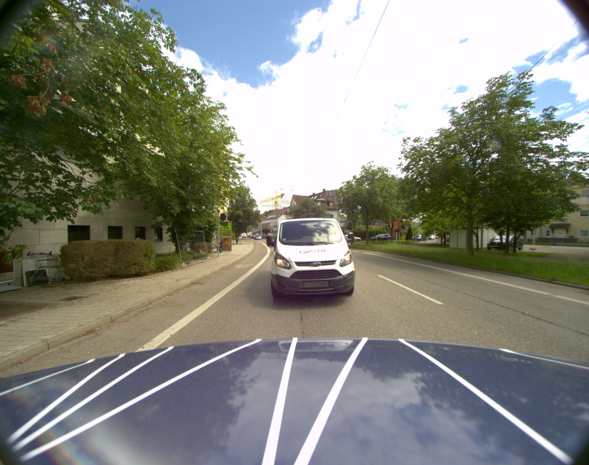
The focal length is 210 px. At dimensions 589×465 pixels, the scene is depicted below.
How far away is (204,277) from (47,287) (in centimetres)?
449

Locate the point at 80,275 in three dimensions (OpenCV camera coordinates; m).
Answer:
(-6.90, 1.31, 6.65)

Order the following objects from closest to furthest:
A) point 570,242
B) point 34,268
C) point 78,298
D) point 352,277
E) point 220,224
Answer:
point 352,277 → point 78,298 → point 34,268 → point 220,224 → point 570,242

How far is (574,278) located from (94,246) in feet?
52.1

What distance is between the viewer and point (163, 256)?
11322mm

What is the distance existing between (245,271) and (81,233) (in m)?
8.11

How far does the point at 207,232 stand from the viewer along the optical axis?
16235mm

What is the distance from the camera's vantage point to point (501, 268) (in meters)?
8.40

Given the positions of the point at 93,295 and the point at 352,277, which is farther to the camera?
the point at 93,295

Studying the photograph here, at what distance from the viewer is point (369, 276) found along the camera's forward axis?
7.76 metres

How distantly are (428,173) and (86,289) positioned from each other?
14250 mm

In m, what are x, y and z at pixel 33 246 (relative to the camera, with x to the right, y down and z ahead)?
(-8.53, 0.38, 6.72)

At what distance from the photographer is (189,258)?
38.5 feet

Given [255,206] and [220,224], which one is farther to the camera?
[255,206]

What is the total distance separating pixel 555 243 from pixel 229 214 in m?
46.8

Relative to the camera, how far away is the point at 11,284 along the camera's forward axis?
6124mm

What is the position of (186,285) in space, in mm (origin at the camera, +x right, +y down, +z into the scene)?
(-3859, 1779, 7335)

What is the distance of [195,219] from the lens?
1251cm

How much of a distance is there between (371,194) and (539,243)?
25.5 meters

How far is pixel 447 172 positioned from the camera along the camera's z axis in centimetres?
919

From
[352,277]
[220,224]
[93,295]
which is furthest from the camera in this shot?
[220,224]

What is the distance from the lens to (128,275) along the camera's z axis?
7.50 metres
